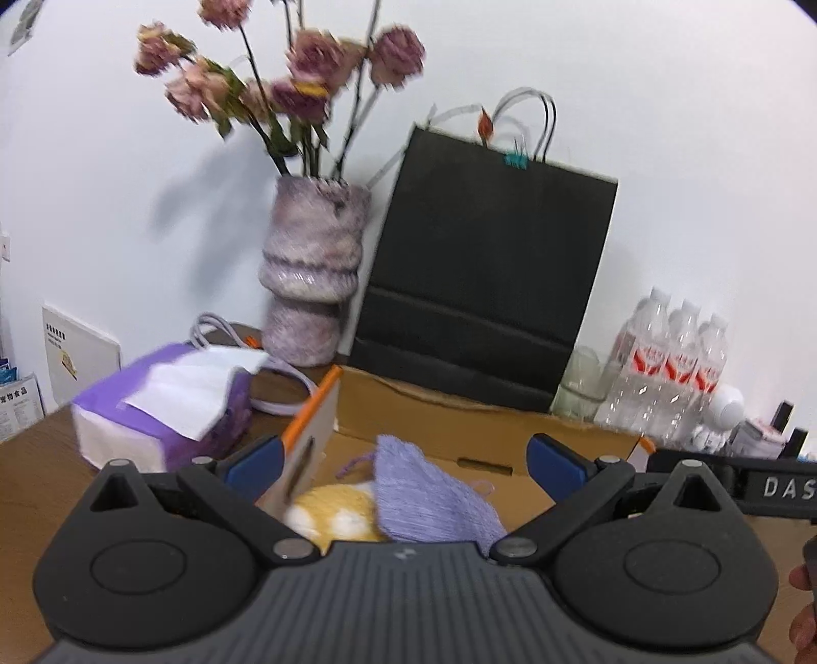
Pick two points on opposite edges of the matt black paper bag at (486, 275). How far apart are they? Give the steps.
True size ≈ 25.0 cm
Endpoints: (378, 245), (587, 303)
Size in the image = √((587 - 378)² + (303 - 245)²) = 217 px
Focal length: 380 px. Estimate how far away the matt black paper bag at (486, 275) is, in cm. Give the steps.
Depth = focal length × true size / size in the image = 380 × 25.0 / 217 = 43.8 cm
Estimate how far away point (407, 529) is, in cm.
19.3
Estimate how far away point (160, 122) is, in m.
0.540
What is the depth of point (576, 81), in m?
0.421
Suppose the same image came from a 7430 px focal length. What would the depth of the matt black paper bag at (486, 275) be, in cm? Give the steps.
Depth = focal length × true size / size in the image = 7430 × 25.0 / 217 = 856.0 cm
